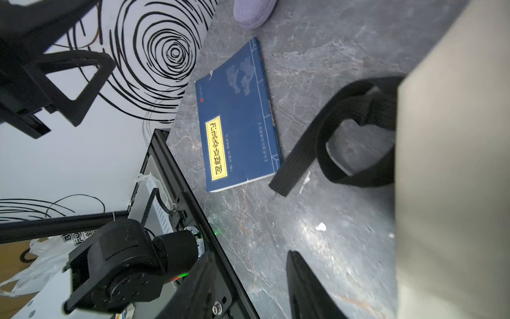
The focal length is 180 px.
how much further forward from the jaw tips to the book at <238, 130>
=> 7.3 inches
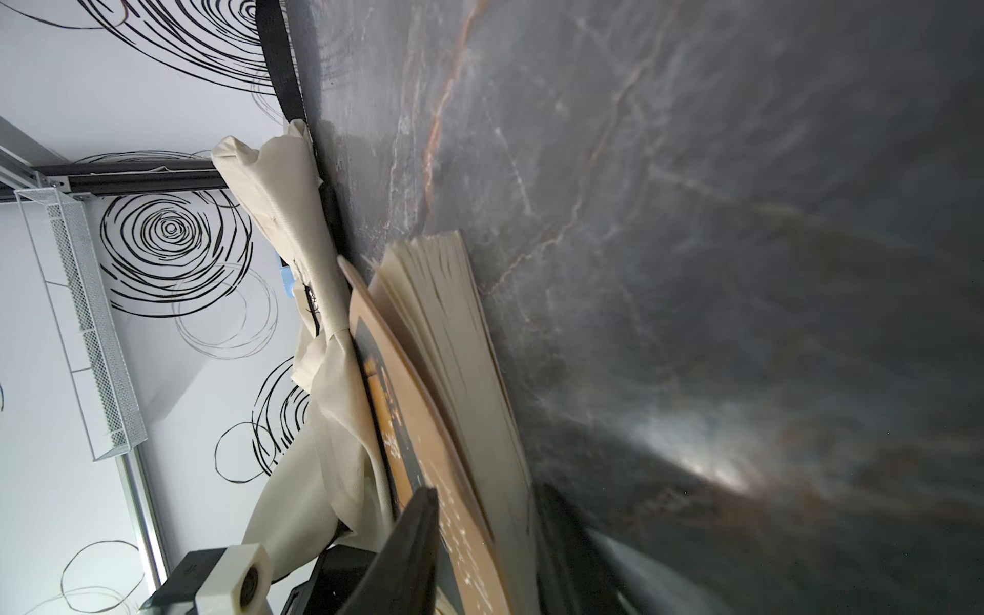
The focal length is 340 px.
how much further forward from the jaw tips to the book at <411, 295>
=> 1.3 inches
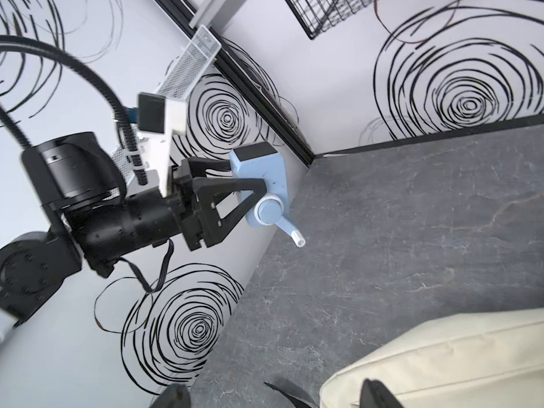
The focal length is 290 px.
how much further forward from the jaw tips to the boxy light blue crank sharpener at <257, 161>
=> 9.7 inches
